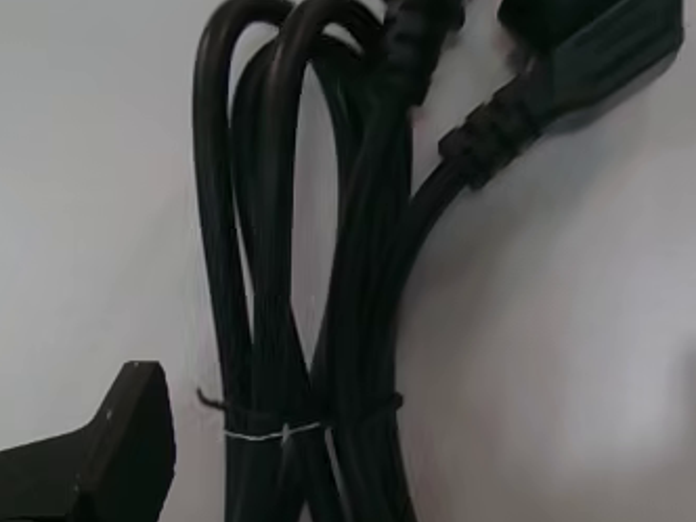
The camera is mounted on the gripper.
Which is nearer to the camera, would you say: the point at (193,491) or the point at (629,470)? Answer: Closer: the point at (629,470)
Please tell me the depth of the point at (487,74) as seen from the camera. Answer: Its depth is about 21.3 cm.
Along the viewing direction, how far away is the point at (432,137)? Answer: 21.4 cm.
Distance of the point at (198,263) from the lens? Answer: About 23.2 cm from the camera.
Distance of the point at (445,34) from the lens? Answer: Approximately 20.4 cm.
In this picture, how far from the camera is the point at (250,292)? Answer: It's roughly 19.7 cm from the lens.
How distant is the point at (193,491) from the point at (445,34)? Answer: Estimated: 12.5 cm.
